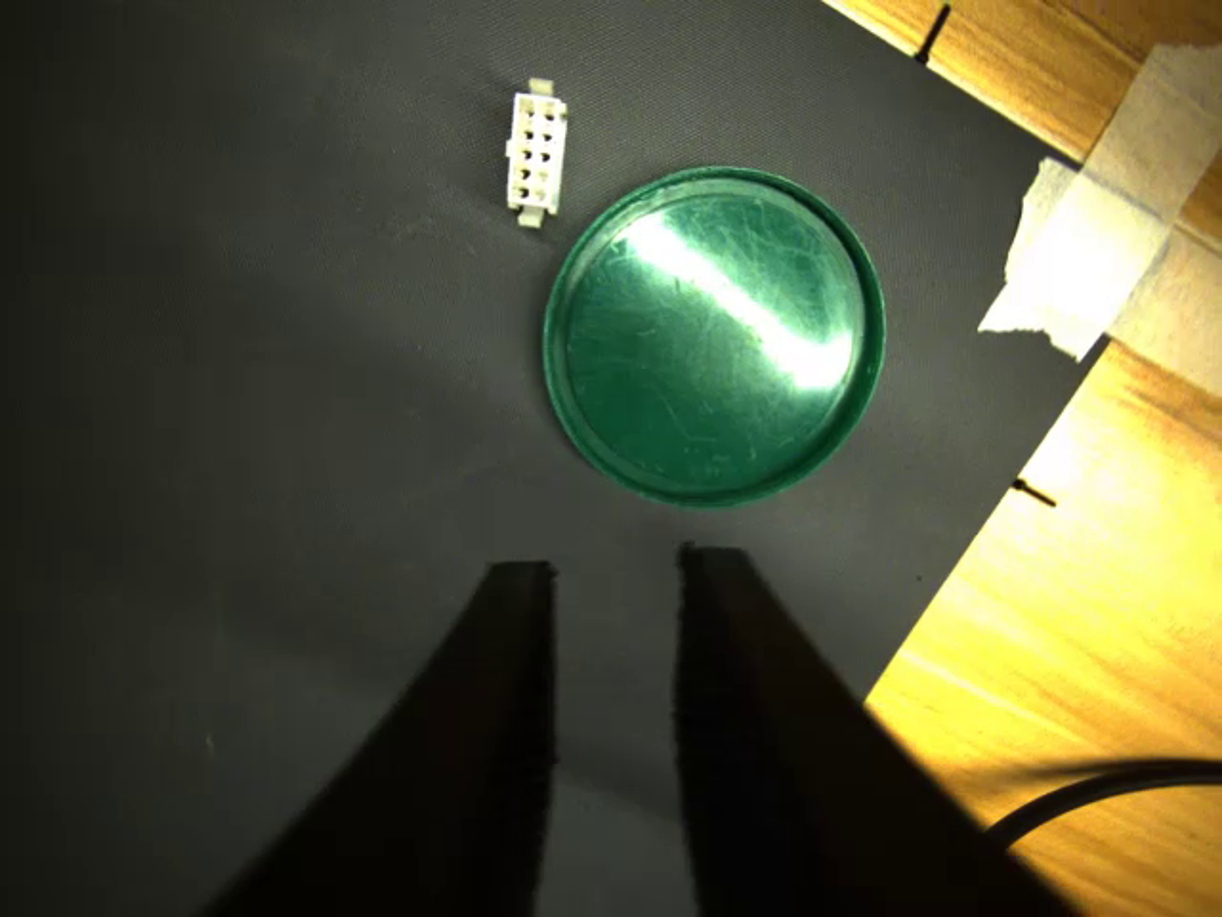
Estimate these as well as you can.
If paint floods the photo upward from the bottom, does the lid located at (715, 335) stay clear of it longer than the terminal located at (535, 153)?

no

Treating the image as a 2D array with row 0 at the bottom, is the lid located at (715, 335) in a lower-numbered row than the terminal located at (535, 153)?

yes

